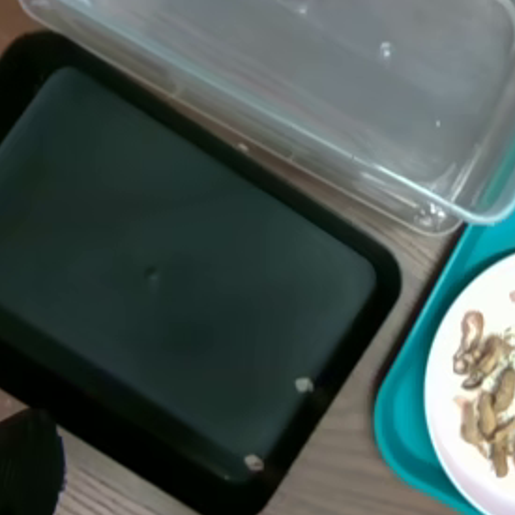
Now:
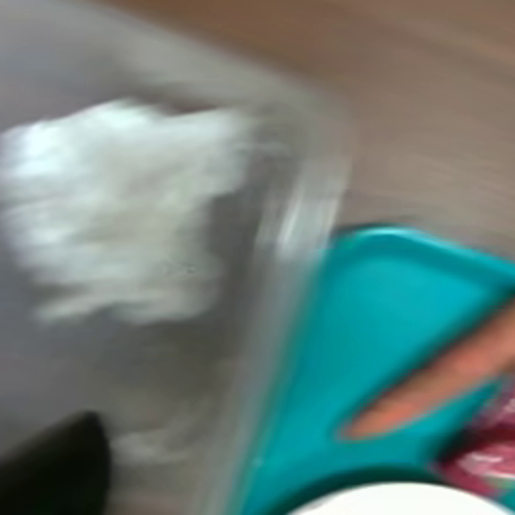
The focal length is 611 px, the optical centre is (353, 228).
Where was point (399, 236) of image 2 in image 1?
out of view
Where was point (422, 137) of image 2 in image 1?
out of view
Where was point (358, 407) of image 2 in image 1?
out of view
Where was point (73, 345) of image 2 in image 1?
[377, 112]
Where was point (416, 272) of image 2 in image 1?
out of view
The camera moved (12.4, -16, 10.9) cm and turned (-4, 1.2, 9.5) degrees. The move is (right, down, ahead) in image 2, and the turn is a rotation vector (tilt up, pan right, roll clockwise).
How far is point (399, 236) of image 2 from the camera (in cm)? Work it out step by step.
In image 1: out of view, so can't triangulate
Depth ≈ 29.4 cm
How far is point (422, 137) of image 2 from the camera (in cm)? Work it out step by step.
In image 1: out of view, so can't triangulate
Depth ≈ 30.9 cm
